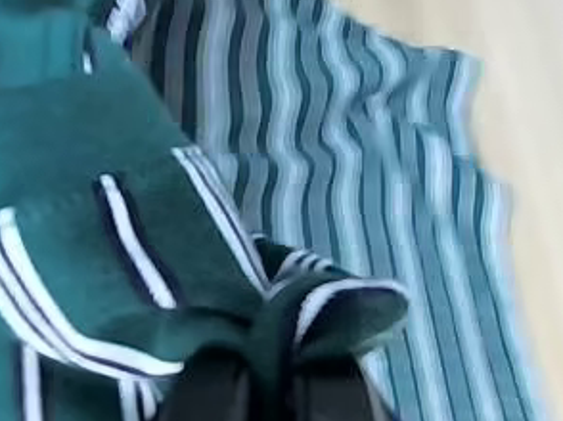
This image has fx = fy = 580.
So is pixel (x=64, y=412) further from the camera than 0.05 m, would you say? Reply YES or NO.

YES.

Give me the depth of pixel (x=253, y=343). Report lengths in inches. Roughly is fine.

3

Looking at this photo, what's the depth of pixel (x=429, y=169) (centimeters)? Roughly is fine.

37

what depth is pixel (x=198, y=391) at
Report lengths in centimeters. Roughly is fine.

7

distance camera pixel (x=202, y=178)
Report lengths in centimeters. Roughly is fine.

11

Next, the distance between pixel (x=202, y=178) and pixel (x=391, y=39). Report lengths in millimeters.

342

